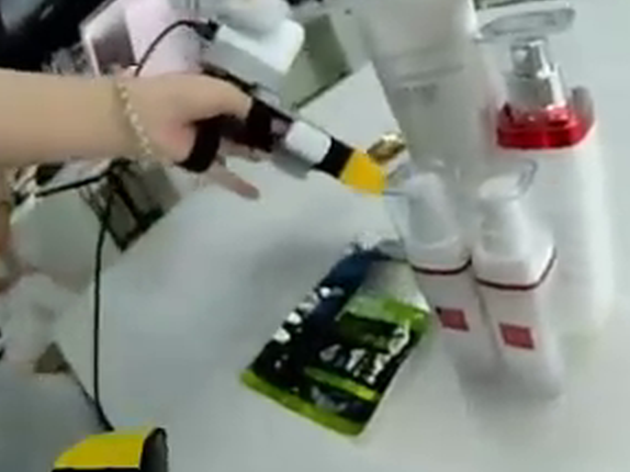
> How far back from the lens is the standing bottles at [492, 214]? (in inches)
6.1 in.
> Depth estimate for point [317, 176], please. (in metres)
0.557 m.
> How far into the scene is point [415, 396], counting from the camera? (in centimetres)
24.3 cm.
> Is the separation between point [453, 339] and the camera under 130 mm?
No.
